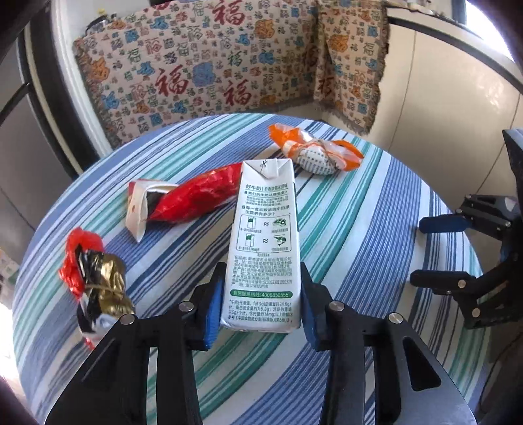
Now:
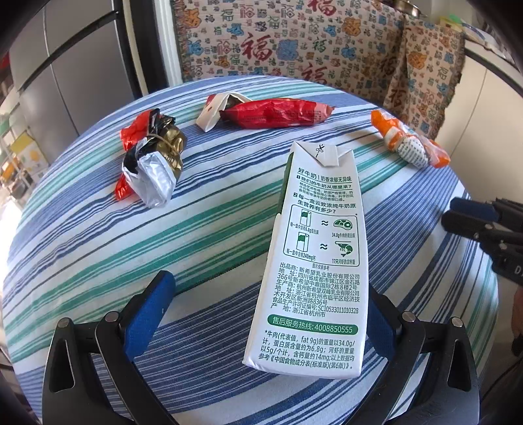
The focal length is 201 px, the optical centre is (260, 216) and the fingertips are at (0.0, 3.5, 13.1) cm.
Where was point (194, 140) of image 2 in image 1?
[132, 255]
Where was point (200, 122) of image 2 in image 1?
[130, 227]
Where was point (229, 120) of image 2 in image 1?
[157, 221]
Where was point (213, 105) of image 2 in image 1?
[135, 202]
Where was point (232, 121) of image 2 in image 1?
[161, 221]
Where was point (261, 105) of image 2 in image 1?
[185, 193]
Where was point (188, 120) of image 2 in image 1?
[119, 221]
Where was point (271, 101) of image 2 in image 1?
[194, 184]
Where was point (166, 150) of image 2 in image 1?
[110, 300]
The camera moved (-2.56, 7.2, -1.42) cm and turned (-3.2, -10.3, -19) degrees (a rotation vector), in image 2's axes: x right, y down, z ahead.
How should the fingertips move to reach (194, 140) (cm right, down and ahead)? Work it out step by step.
Match in image 1: (132, 255)
Lens distortion: too large to triangulate
Depth by eye ≈ 19.6 cm
Right of the camera ≈ -7.1 cm
Down from the camera ≈ -8.1 cm
Offset = (right, down, depth) − fingertips = (-7.1, -8.1, 19.6) − (0.0, 3.5, 13.1) = (-7.1, -11.6, 6.5) cm
Would the fingertips close on that exact spot? no
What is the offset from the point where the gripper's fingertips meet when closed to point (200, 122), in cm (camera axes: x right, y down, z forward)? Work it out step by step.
Match in image 1: (130, 227)
Lens distortion: too large to triangulate
Depth by eye ≈ 20.9 cm
Right of the camera ≈ -7.0 cm
Down from the camera ≈ -11.0 cm
Offset = (right, down, depth) − fingertips = (-7.0, -11.0, 20.9) − (0.0, 3.5, 13.1) = (-7.0, -14.5, 7.8) cm
Would the fingertips close on that exact spot? no
